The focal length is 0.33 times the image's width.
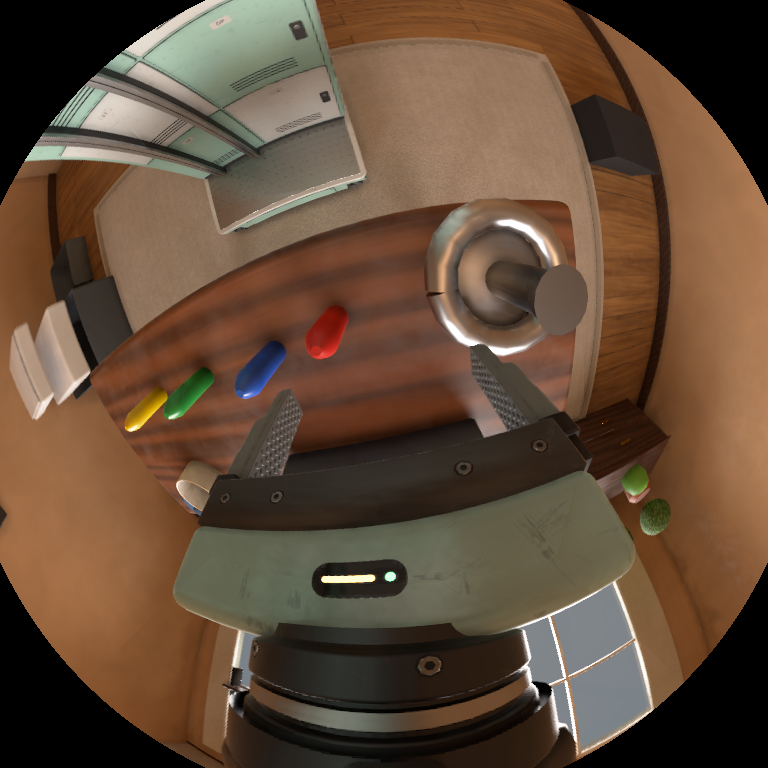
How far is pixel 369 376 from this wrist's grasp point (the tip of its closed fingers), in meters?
0.15

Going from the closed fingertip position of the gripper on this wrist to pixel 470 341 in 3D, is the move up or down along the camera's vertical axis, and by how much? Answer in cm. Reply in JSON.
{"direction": "up", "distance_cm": 2.6}

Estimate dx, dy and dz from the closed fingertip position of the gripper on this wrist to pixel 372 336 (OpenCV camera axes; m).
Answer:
(-0.010, -0.050, 0.121)

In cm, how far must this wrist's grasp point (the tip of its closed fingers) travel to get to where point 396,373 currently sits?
14.5

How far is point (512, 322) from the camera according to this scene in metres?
0.17

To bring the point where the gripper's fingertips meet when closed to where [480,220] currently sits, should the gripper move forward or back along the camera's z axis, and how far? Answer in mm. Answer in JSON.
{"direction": "back", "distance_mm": 33}

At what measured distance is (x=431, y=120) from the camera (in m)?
0.60

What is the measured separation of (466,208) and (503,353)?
0.10 meters

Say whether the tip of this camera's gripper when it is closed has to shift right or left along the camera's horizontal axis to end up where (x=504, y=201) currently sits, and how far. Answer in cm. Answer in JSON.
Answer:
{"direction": "right", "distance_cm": 7.5}

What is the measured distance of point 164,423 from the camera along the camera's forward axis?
333 mm

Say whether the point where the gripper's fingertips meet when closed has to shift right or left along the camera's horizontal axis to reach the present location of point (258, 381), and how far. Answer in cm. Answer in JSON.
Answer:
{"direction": "left", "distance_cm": 11.0}

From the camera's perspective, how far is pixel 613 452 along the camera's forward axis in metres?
1.02

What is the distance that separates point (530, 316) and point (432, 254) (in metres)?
0.08

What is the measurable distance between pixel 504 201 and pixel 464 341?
9.6cm

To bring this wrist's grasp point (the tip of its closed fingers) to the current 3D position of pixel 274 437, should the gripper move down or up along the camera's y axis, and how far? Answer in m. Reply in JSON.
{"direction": "down", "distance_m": 0.029}

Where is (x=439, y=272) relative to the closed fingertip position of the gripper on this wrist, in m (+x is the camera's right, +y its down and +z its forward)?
(0.034, -0.063, -0.017)

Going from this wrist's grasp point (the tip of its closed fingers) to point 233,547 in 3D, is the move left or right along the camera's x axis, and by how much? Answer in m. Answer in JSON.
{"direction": "left", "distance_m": 0.036}

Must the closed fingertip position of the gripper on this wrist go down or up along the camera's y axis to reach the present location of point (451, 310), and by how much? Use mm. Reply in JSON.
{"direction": "up", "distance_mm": 43}

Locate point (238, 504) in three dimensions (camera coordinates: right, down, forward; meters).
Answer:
(-0.043, 0.036, 0.061)

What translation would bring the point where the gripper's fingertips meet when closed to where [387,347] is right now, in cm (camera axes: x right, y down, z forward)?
(0.6, -3.9, 12.8)
